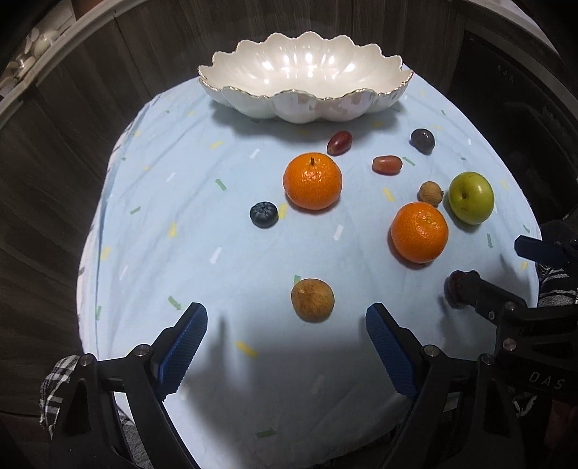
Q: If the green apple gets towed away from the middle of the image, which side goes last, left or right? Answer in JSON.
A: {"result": "left"}
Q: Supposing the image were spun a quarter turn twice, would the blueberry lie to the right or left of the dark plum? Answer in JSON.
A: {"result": "right"}
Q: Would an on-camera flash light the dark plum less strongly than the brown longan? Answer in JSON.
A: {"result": "yes"}
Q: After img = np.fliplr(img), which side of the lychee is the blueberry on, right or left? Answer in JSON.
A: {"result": "right"}
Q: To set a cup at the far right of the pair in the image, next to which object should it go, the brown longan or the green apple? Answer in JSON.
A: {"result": "the green apple"}
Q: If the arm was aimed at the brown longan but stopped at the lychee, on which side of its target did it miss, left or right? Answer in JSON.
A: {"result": "right"}
